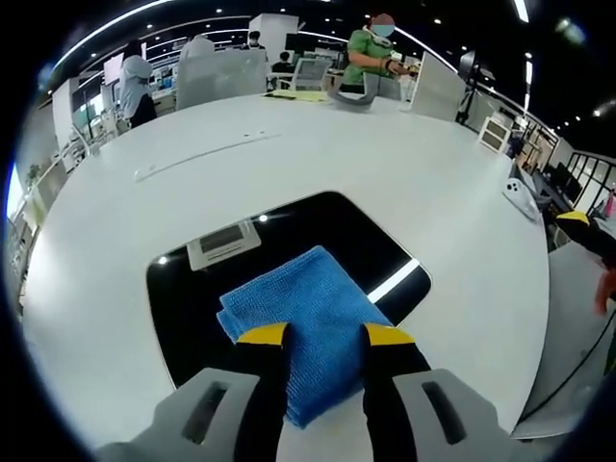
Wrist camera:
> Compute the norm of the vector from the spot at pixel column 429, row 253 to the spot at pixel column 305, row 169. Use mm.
Approx. 197 millimeters.
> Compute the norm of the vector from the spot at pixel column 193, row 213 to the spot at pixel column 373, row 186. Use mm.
Approx. 234 millimeters.
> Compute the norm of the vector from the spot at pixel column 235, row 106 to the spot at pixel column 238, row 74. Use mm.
Approx. 353 millimeters.
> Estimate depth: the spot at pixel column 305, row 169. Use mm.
Approx. 280 millimeters.
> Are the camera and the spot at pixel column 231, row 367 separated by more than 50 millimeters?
Yes.
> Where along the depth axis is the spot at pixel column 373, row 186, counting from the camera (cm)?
Approx. 27.0 centimeters.
